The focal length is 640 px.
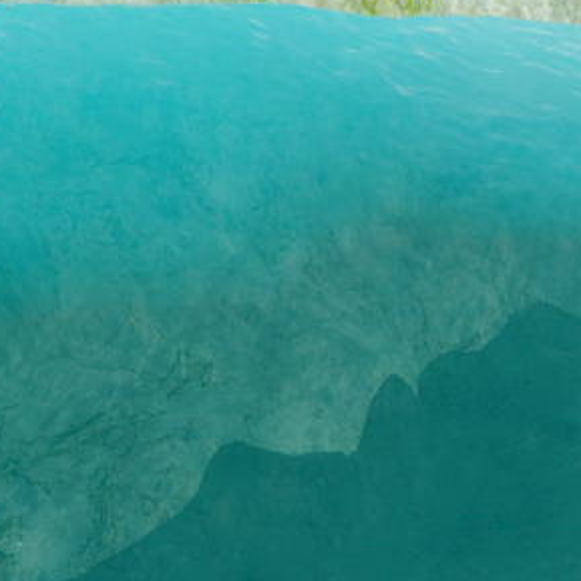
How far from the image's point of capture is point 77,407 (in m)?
14.3

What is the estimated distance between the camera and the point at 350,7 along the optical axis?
19.0m

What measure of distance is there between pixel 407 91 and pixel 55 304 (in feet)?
38.7

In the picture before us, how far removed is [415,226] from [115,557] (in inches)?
454

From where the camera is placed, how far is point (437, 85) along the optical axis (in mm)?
19867

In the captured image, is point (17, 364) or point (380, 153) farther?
point (380, 153)

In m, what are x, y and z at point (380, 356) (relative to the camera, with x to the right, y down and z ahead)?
(2.35, 1.66, 16.06)

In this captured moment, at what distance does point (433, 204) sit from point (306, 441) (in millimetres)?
8525

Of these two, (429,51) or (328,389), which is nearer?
(328,389)

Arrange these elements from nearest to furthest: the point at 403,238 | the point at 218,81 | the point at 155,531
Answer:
the point at 155,531 < the point at 218,81 < the point at 403,238

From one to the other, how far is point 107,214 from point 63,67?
3814mm

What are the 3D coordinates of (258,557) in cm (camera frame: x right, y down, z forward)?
(-58, 547, 1347)

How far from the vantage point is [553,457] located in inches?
675

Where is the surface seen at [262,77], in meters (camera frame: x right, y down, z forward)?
(-0.68, -5.83, 17.63)

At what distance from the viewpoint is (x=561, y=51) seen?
2178cm

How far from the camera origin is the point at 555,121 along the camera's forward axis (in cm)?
2042

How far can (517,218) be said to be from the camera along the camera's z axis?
62.3 ft

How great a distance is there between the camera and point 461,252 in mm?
18751

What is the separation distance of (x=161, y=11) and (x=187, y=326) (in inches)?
330

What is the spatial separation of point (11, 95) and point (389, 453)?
12056mm

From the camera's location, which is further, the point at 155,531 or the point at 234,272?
the point at 234,272

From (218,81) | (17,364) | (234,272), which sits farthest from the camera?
(218,81)

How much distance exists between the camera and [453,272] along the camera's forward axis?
18.6m
